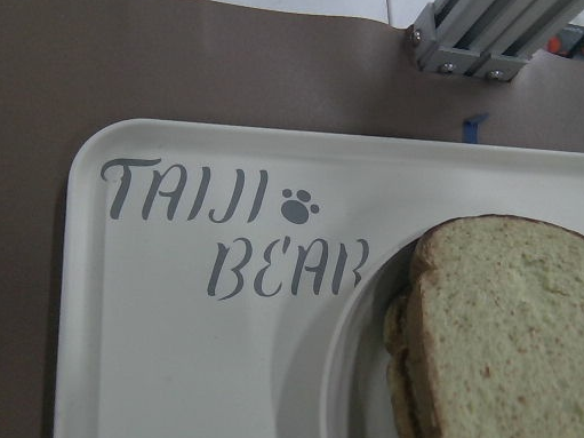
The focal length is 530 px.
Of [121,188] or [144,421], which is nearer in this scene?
[144,421]

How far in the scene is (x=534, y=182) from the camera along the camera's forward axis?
325 millimetres

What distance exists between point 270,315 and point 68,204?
107mm

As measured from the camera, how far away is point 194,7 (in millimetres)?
305

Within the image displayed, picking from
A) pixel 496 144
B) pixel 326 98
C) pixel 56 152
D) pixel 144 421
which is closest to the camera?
pixel 144 421

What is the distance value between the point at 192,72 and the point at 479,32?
0.164m

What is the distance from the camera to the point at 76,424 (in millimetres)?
223

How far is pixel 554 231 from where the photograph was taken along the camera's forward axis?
23.6 centimetres

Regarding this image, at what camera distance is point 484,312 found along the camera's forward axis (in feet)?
0.691

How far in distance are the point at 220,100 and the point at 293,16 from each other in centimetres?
7.5

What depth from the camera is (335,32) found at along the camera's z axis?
323 millimetres

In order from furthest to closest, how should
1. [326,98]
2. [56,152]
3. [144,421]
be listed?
[326,98] > [56,152] > [144,421]

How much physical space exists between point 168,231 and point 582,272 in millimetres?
191

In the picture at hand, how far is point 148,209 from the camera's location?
261mm

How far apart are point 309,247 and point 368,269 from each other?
0.112 feet

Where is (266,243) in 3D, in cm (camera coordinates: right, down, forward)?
(-1.3, 1.2, 27.0)

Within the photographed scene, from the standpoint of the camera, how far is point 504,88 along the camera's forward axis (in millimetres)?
343

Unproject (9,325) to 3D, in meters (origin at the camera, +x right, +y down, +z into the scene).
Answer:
(-0.122, 0.046, 0.232)

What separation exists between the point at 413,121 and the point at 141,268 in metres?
0.177

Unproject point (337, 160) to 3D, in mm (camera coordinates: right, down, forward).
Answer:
(25, -32, 295)

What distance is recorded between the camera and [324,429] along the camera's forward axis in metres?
0.247

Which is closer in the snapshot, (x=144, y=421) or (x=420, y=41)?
(x=144, y=421)

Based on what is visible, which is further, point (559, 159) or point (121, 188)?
point (559, 159)
